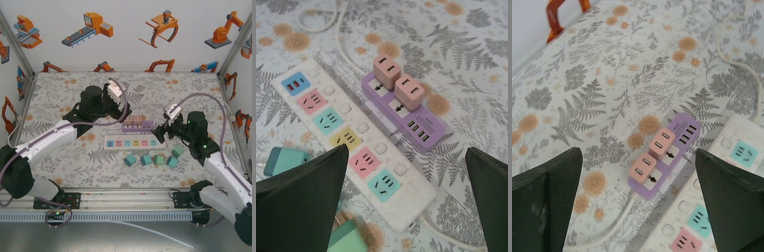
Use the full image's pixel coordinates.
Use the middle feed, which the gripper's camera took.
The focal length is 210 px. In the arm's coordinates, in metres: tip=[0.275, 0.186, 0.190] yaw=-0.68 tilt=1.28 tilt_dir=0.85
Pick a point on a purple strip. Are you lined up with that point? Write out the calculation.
Purple strip: at (424, 130)
Where the gripper would land if lowered vertically: (396, 181)
Gap right in the image ≈ 0.041 m
Gap up in the image ≈ 0.077 m
Image right, in the arm's axes = (cos(yaw), sin(yaw)) = (cos(-0.68), sin(-0.68)) = (0.778, -0.629)
Image up, in the arm's axes = (-sin(yaw), cos(yaw)) = (0.629, 0.778)
Move = gap right · image right + gap up · image up = 0.041 · (0.778, -0.629) + 0.077 · (0.629, 0.778) = (0.080, 0.034) m
Target = tip + move = (0.275, 0.186) + (0.080, 0.034) = (0.355, 0.220) m
Length of the move = √(0.080² + 0.034²) = 0.087 m
Lined up (within 0.02 m)? 0.087 ≥ 0.02, so no
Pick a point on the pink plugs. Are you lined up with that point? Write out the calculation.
Pink plugs: at (397, 82)
Where the gripper would land if lowered vertically: (396, 181)
Gap right in the image ≈ -0.003 m
Gap up in the image ≈ 0.130 m
Image right, in the arm's axes = (cos(yaw), sin(yaw)) = (cos(-0.68), sin(-0.68)) = (0.778, -0.629)
Image up, in the arm's axes = (-sin(yaw), cos(yaw)) = (0.629, 0.778)
Move = gap right · image right + gap up · image up = -0.003 · (0.778, -0.629) + 0.130 · (0.629, 0.778) = (0.079, 0.103) m
Target = tip + move = (0.275, 0.186) + (0.079, 0.103) = (0.354, 0.289) m
Length of the move = √(0.079² + 0.103²) = 0.130 m
Lined up (within 0.02 m)? 0.130 ≥ 0.02, so no
